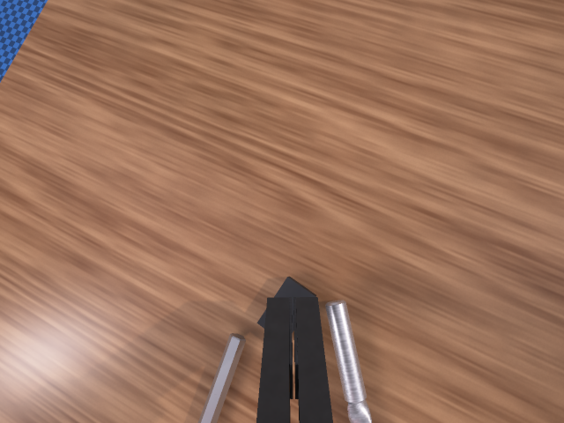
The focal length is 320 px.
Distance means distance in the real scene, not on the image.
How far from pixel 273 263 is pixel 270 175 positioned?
0.054 meters

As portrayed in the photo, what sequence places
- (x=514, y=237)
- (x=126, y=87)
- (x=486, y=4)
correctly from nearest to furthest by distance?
(x=514, y=237), (x=486, y=4), (x=126, y=87)

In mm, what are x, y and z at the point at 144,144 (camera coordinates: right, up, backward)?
(-93, 45, -213)

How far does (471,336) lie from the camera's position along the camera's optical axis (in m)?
0.164

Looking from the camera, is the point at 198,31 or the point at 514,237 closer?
the point at 514,237

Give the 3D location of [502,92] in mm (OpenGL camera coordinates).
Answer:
(127, 68, -183)

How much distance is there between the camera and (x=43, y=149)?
0.739 feet

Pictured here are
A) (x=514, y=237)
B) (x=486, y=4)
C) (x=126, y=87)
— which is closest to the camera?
(x=514, y=237)

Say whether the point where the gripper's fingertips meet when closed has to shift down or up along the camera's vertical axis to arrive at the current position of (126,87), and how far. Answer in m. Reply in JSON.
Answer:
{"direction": "up", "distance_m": 0.135}

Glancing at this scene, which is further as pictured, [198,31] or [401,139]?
[198,31]

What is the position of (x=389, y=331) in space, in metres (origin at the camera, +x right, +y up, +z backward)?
(0.058, -0.065, -0.171)

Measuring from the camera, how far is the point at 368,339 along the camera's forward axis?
0.172 m

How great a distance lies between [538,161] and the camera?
6.84 inches

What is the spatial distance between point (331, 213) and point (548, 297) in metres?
0.118

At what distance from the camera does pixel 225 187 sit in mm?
199

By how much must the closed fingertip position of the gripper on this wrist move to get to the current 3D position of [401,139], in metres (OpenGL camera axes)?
(0.066, 0.090, -0.038)

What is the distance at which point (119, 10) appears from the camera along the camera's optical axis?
9.29 inches

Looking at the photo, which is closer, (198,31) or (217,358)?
(217,358)

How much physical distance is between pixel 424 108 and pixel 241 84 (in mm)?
116

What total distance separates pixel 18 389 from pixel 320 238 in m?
0.210

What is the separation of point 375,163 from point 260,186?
0.071 metres

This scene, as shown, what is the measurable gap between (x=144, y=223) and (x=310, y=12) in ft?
0.580

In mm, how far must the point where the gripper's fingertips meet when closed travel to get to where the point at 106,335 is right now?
125

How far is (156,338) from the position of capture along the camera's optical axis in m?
0.190

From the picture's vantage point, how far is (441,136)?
0.604ft

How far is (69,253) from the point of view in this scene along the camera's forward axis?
0.208m

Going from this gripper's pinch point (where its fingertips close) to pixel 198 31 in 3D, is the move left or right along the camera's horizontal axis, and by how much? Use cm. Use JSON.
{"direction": "left", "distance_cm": 6.3}
